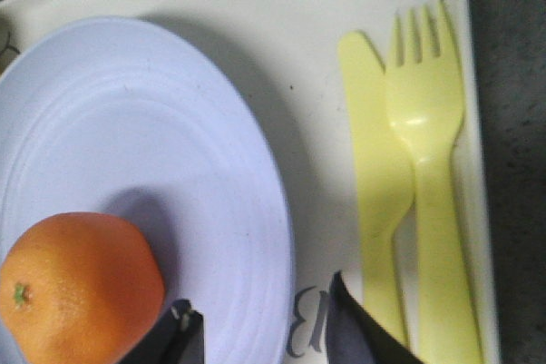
Prompt: Hey, the gripper's getting a bit close to the plate at <112, 118> — which way should it scoot sideways to line up?
Response: left

Prompt: As seen in the frame, on which horizontal side of the orange at <81, 290> are the fingertips?
Response: right

Prompt: To land on the orange at <81, 290>, should the plate at <112, 118> move up or down on screen?
Response: down

